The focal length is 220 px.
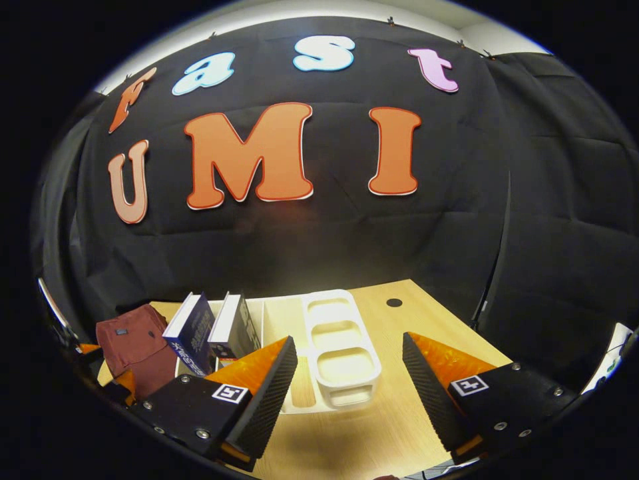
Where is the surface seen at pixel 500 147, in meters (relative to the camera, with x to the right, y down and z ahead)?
(0.649, -0.402, 0.497)

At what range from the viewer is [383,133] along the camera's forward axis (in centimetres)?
49.6

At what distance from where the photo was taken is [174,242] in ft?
1.866

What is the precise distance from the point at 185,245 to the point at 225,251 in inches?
5.69

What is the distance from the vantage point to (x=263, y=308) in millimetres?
406

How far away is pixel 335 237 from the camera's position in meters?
0.616

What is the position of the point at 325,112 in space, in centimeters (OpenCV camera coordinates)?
(0.5, -37.9, 46.7)

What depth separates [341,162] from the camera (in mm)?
526

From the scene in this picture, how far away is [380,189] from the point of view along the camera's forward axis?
0.563m

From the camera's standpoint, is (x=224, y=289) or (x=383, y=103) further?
(x=224, y=289)

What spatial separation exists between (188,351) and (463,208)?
845mm

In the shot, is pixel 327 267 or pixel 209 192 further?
pixel 327 267

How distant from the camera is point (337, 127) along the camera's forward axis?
0.487 metres

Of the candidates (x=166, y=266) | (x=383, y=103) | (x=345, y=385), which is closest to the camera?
(x=345, y=385)

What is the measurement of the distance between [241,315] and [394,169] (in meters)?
0.546

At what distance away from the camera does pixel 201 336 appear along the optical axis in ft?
0.942

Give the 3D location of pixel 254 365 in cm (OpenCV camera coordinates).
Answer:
(-4.0, 8.1, 10.0)

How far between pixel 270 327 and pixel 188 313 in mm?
208

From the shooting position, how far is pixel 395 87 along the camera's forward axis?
44.2 cm

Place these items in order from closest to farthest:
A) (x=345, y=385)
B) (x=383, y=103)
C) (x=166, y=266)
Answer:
(x=345, y=385)
(x=383, y=103)
(x=166, y=266)

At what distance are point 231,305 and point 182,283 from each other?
0.445 metres

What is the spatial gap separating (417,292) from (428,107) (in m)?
0.693

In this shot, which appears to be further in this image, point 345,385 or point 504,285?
point 504,285
